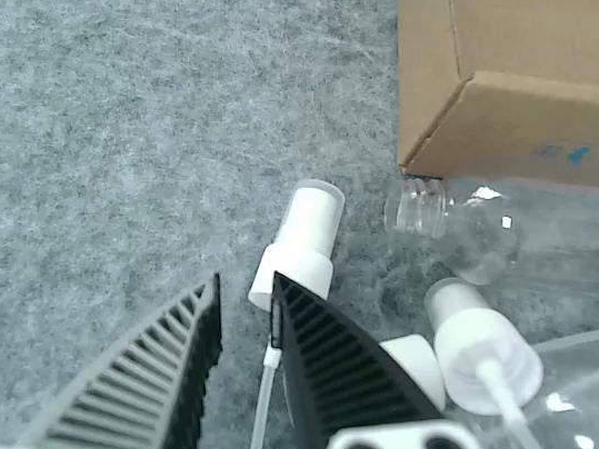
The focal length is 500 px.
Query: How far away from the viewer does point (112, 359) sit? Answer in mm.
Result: Looks like 97 millimeters.
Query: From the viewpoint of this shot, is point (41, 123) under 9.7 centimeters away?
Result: nope
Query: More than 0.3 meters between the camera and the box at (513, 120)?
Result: nope
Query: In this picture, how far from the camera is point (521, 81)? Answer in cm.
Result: I'd estimate 12.8 centimeters.
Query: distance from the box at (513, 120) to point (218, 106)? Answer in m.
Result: Around 0.086 meters, point to point.
